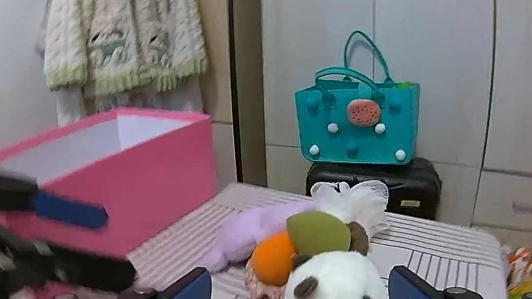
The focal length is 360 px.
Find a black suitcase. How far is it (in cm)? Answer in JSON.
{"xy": [413, 183], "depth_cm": 88.6}
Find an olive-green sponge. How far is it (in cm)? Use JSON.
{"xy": [313, 232], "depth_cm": 27.1}
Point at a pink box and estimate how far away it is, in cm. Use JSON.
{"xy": [146, 164], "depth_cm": 36.1}
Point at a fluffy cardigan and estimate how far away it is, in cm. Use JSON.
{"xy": [124, 25], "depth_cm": 93.9}
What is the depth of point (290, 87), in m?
1.11
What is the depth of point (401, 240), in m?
0.39
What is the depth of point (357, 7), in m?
0.95
